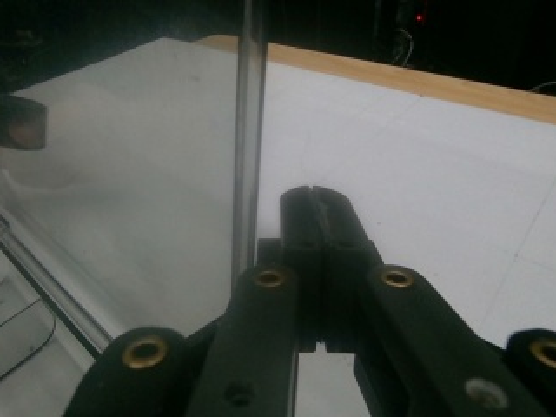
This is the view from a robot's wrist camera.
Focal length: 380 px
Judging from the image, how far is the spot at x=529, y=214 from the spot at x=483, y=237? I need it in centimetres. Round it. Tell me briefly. The 3D distance between the spot at x=529, y=214 and the spot at x=483, y=237 comes to 4 centimetres.
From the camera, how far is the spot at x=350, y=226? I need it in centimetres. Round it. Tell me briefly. The range from the camera to the spot at x=350, y=226 is 9 centimetres.
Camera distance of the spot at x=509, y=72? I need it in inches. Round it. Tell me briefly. In camera coordinates, the spot at x=509, y=72 has a depth of 51 inches.
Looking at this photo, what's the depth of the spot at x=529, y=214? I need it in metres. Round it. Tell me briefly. The spot at x=529, y=214 lies at roughly 0.21 metres from the camera.
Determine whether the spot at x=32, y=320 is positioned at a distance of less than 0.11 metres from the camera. no
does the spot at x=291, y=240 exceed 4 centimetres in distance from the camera yes
